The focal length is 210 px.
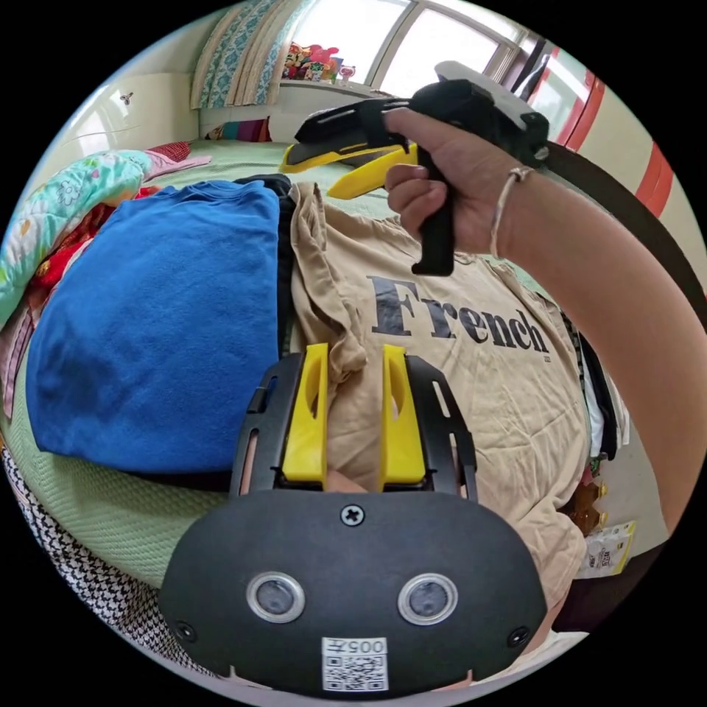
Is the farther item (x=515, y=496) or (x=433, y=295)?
(x=433, y=295)

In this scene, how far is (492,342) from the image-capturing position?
0.962 feet

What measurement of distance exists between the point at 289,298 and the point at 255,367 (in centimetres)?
9.0

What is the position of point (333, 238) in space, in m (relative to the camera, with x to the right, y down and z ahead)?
(-0.035, -0.175, 0.275)

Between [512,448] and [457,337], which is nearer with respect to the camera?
[512,448]

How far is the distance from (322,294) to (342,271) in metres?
0.087

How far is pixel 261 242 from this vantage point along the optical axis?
0.169 m

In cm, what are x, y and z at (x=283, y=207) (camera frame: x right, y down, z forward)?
(-9.1, -18.6, 20.8)

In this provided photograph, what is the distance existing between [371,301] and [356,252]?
0.093 metres

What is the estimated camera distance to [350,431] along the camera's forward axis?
17.6 centimetres

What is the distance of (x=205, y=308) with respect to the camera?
128 mm

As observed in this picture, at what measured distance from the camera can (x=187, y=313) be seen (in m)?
0.121

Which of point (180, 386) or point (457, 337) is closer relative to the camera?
point (180, 386)

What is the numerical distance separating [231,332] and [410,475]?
141 millimetres

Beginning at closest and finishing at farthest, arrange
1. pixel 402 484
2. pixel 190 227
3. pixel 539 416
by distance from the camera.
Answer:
pixel 402 484
pixel 190 227
pixel 539 416

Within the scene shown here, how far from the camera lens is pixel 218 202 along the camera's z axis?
17.7cm

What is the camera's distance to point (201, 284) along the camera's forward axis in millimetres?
132

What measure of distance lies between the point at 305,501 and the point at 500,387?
29.9 cm

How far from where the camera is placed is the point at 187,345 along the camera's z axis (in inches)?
4.53

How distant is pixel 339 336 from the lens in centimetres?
18.9

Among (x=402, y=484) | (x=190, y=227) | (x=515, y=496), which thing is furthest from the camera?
(x=515, y=496)

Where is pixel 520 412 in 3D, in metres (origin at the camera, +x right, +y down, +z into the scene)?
(0.235, 0.080, 0.238)
